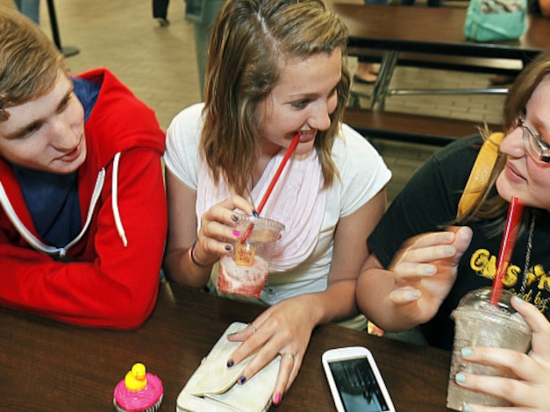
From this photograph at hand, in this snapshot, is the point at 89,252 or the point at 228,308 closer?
the point at 228,308

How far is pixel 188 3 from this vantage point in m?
3.05

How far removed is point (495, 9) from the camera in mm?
2631

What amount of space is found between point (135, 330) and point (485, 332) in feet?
2.08

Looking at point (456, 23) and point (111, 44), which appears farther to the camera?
point (111, 44)

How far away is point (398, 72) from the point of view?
199 inches

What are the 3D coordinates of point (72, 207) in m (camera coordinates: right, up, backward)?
(-0.47, 0.00, -1.31)

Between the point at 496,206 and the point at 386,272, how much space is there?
0.27 metres

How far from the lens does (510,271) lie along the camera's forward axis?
109 centimetres

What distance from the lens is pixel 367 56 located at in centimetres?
354

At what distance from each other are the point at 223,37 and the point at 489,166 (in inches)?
23.7

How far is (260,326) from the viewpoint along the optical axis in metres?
1.00

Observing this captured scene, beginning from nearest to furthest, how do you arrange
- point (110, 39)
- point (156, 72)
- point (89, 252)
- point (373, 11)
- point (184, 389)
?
point (184, 389) < point (89, 252) < point (373, 11) < point (156, 72) < point (110, 39)

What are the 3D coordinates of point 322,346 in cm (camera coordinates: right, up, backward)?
(9, -26, -102)

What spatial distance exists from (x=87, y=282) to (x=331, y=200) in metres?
0.56

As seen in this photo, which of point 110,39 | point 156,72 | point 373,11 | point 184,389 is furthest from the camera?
point 110,39

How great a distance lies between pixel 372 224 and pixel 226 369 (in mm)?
543

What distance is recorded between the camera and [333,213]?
1.30 meters

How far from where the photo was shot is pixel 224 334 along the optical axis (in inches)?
39.8

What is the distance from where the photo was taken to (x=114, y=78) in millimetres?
1319

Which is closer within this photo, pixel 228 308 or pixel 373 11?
pixel 228 308

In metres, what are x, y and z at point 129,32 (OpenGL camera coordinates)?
(-1.58, 1.88, -6.05)

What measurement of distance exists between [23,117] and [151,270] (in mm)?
382
